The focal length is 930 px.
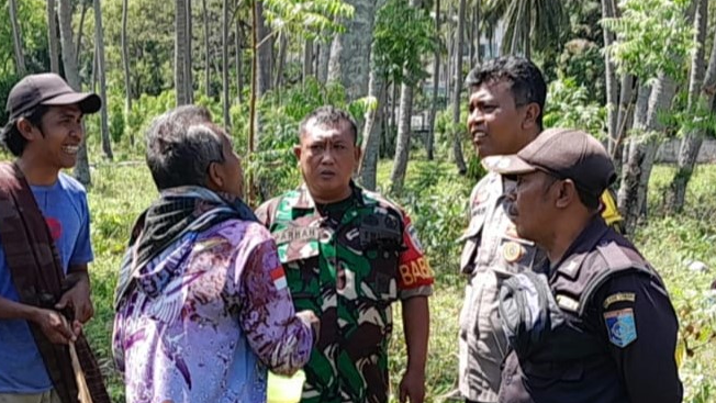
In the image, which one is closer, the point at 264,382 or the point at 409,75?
the point at 264,382

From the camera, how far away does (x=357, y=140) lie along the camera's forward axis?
345 centimetres

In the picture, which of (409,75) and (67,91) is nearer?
(67,91)

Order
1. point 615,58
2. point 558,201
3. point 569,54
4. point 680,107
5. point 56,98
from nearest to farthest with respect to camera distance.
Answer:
1. point 558,201
2. point 56,98
3. point 615,58
4. point 680,107
5. point 569,54

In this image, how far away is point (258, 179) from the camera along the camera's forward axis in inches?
257

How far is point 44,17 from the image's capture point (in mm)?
40768

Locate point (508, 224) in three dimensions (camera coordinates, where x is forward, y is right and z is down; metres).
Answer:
(3.36, 0.55, 0.08)

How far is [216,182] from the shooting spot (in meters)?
2.48

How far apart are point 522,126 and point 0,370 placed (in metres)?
2.04

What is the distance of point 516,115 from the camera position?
3459mm

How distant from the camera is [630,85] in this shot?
39.0 ft

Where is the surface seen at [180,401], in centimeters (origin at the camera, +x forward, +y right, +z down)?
(237, -46, 52)

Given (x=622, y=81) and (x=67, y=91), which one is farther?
(x=622, y=81)

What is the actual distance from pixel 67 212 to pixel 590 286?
2.05 metres

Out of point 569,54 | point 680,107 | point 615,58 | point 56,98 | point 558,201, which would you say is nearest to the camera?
point 558,201

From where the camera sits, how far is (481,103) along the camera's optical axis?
3510 mm

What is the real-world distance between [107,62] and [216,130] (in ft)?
162

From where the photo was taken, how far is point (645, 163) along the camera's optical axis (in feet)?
34.8

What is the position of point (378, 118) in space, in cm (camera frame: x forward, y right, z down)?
(926, 20, -83)

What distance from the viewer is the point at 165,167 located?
2465 millimetres

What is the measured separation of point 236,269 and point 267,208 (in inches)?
44.6

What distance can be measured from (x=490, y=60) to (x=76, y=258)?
1745mm

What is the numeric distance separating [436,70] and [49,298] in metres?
31.4
